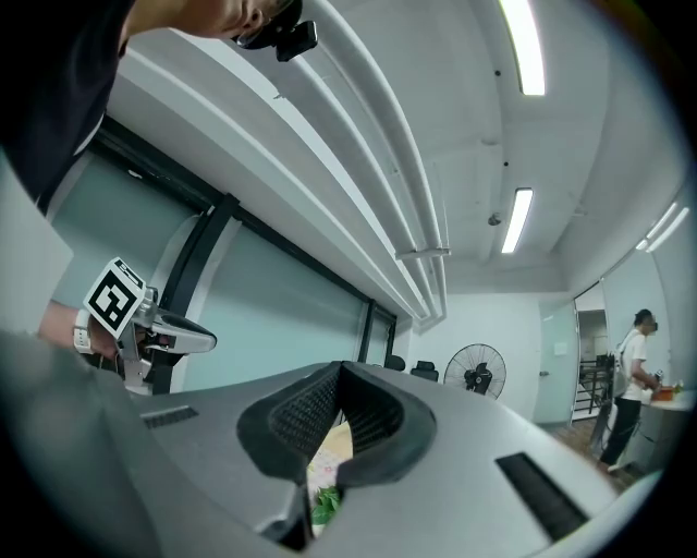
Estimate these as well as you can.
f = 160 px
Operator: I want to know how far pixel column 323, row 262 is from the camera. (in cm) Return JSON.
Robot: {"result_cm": 120.1}
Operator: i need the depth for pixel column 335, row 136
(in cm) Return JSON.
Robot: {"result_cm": 54.6}
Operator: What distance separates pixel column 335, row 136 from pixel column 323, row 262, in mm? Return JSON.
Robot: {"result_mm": 808}
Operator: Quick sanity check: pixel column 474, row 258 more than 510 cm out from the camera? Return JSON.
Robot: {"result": false}
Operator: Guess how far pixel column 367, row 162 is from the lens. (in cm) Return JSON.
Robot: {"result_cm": 64.7}
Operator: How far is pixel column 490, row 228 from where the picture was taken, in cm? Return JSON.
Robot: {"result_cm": 213.0}
